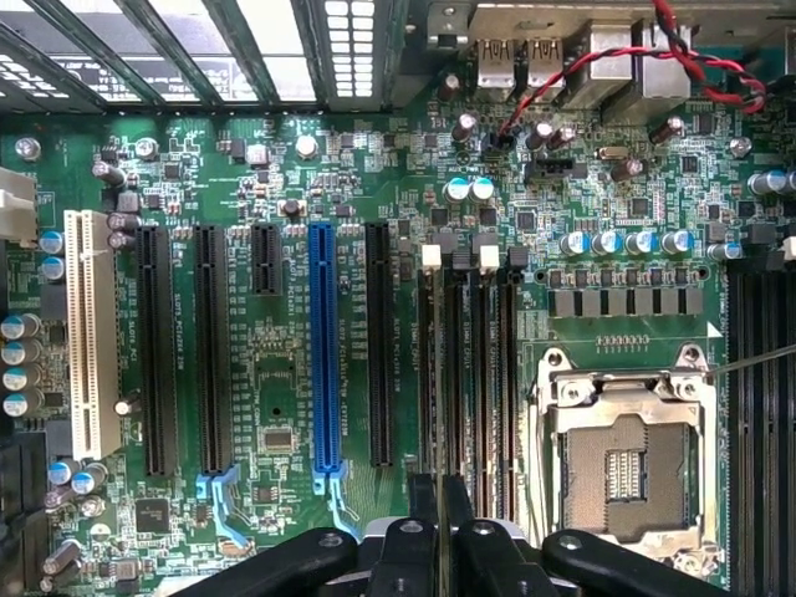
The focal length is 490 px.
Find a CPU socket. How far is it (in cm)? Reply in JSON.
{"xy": [622, 467], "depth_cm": 19.1}
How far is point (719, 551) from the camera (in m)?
0.19
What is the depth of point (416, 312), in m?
0.19
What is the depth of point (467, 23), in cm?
15.8
